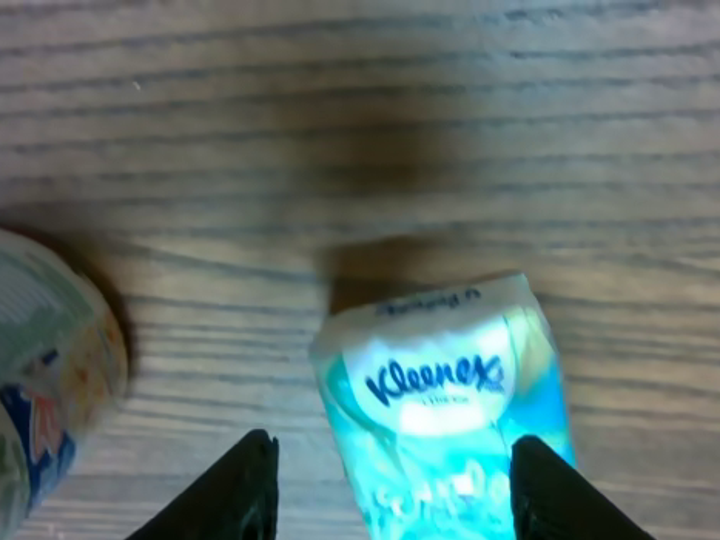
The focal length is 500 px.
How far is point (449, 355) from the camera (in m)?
0.106
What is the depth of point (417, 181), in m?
0.119
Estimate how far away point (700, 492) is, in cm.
15.2
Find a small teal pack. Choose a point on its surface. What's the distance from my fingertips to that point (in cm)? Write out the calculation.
Where the fingertips would meet: at (406, 459), depth ≈ 9.5 cm
Small teal pack: at (437, 360), depth ≈ 10.6 cm
Forward = object depth - fingertip depth = 10.6 - 9.5 = 1.1 cm
Right of the fingertips ≈ 0.7 cm
Down from the fingertips ≈ -1.7 cm
Total distance = sqrt(forward^2 + right^2 + down^2) = sqrt(1.1^2 + 0.7^2 + (-1.7)^2) = 2.1 cm
